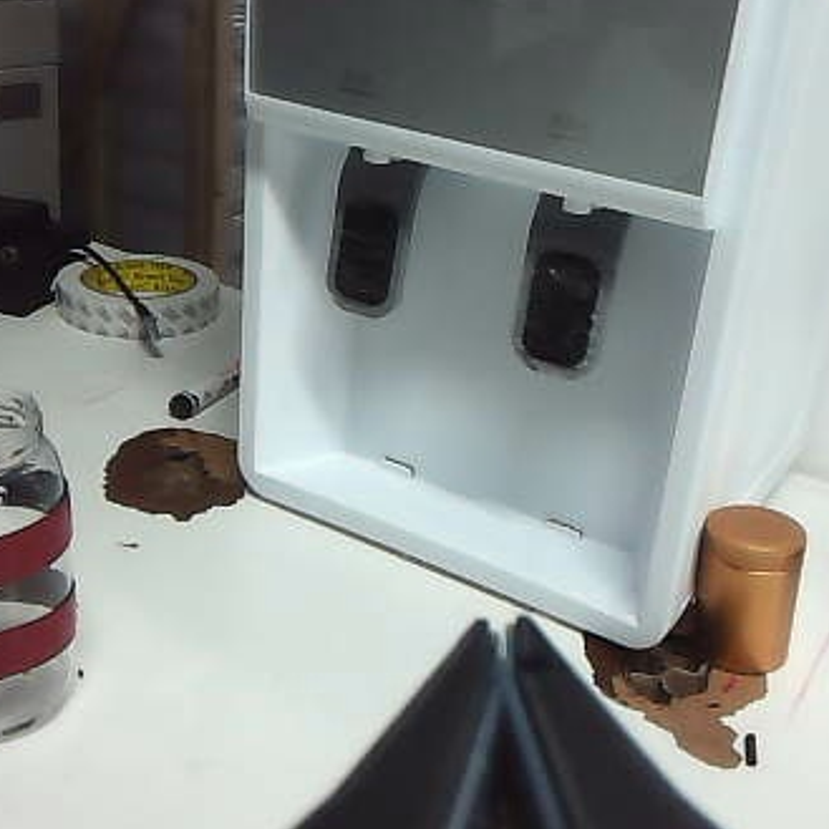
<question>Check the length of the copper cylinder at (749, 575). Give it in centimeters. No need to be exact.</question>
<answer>I'd put the copper cylinder at (749, 575) at 8 cm.</answer>
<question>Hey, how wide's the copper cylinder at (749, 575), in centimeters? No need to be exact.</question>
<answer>I'd put it at 4 cm.</answer>
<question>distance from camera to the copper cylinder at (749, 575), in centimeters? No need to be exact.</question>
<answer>That's 52 cm.</answer>
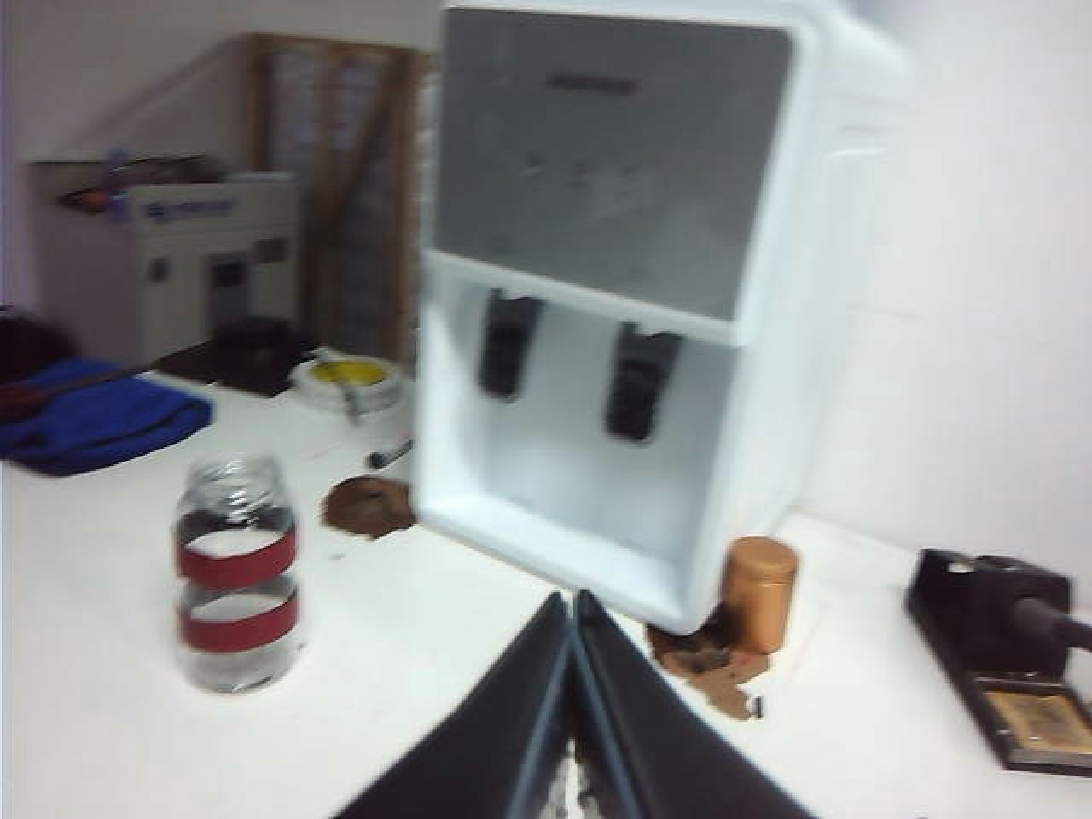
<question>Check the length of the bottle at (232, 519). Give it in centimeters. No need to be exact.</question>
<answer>I'd put the bottle at (232, 519) at 13 cm.</answer>
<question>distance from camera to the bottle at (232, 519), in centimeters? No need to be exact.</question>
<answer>That's 40 cm.</answer>
